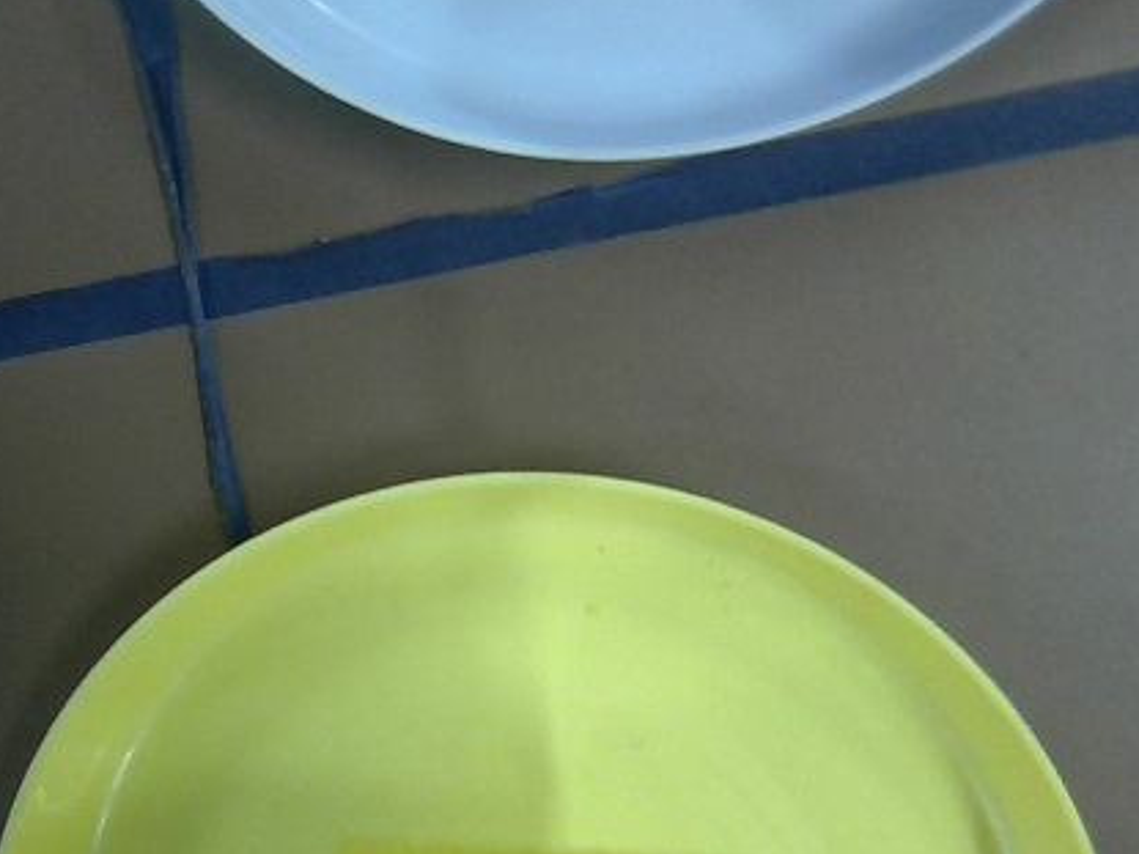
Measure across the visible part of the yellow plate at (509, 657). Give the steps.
True span ≈ 18.4 cm
Edges: (18, 804), (1064, 793)
Span in the image = √((1064 - 18)² + (804 - 793)²) = 1046 px
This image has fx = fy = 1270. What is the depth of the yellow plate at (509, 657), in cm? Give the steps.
Depth = focal length × true span / span in the image = 1270 × 18.4 / 1046 = 22.3 cm
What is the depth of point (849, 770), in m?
0.222
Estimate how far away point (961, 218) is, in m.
0.212
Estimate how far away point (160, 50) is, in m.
0.219
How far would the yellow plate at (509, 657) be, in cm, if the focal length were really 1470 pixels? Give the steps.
Depth = focal length × true span / span in the image = 1470 × 18.4 / 1046 = 25.9 cm
